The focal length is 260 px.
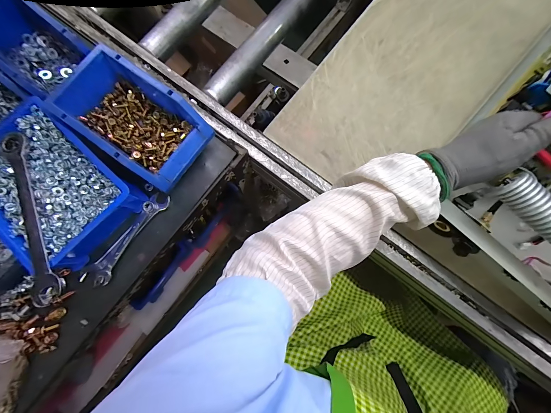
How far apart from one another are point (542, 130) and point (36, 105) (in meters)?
0.586

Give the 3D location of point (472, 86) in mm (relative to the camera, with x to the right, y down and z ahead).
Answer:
(330, -202, 434)

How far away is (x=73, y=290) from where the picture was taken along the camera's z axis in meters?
0.356

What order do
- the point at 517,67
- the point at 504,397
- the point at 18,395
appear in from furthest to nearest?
the point at 504,397, the point at 517,67, the point at 18,395

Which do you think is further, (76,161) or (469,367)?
(469,367)

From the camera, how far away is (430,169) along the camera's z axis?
26.7 centimetres

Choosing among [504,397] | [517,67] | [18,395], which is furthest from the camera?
[504,397]

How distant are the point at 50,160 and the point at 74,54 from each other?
0.600ft

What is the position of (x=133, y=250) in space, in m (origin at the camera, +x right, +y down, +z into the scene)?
(-0.202, 0.063, 0.369)

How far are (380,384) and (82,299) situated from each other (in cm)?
46.8

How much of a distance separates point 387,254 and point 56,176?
0.471 metres

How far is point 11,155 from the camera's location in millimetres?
331

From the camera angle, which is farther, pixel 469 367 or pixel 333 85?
pixel 469 367

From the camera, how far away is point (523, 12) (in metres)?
0.452

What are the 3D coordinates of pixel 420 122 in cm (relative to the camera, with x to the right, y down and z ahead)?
(23.6, -13.7, 42.2)

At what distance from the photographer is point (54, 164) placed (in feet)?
1.126

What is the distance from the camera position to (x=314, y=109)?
422 mm

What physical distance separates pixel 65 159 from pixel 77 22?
0.911 feet

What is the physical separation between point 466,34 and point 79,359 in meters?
0.795

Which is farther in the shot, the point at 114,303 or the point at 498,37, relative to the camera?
the point at 498,37

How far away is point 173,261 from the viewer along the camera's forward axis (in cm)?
68.0

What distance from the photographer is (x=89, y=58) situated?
0.354 metres

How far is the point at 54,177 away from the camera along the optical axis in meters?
0.341
